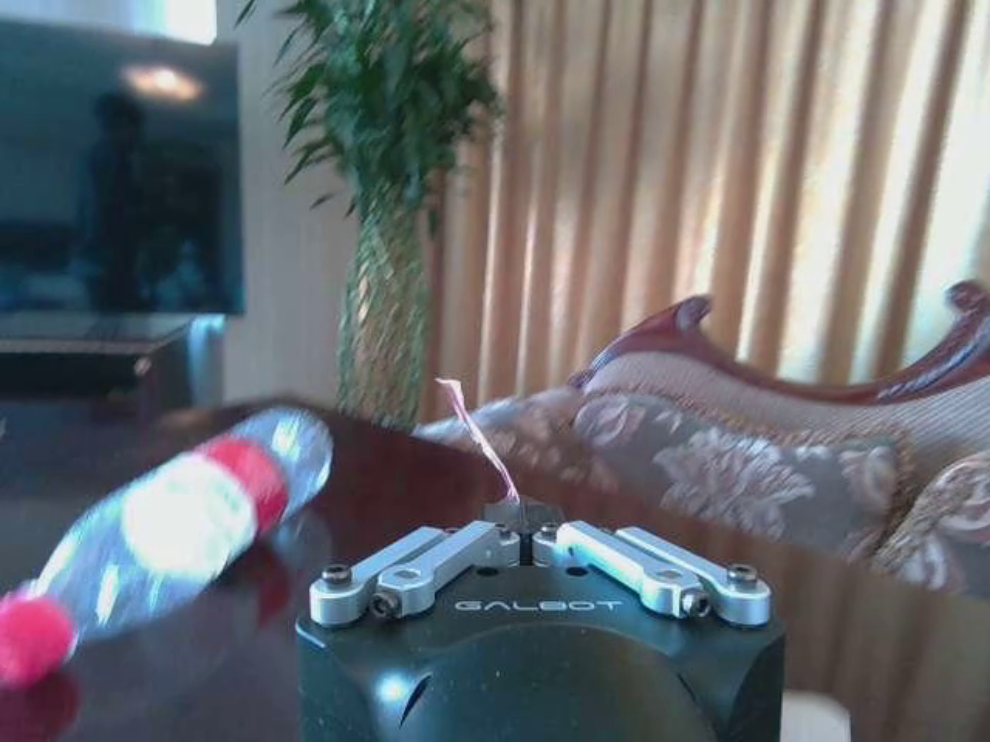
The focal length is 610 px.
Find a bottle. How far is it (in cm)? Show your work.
Pixel: (139, 555)
Endpoints: (124, 488), (188, 601)
Size in pixels = √((188 − 124)² + (601 − 488)²) = 130 px
True size ≈ 6.4 cm
Distance from the camera = focal length × true size / size in pixels = 610 × 6.4 / 130 = 30.0 cm
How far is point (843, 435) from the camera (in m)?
1.245
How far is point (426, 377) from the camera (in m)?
2.871
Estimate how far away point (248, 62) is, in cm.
237.8
